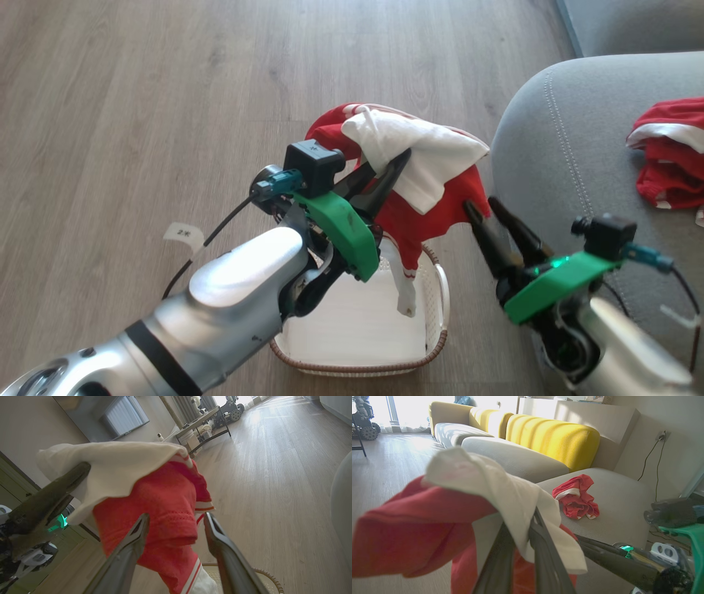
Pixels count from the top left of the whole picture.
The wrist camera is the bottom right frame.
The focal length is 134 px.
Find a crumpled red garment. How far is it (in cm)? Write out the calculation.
Location: (576, 500)
Edges: (568, 480), (589, 519)
Apparent size = √((589 - 568)² + (519 - 480)²) = 44 px
True size ≈ 15.7 cm
Depth = focal length · true size / apparent size = 134 · 15.7 / 44 = 47.8 cm
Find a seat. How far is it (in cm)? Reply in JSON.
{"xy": [615, 506], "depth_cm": 58.2}
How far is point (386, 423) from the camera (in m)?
2.346
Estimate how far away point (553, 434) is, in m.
1.207
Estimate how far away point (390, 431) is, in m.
2.405
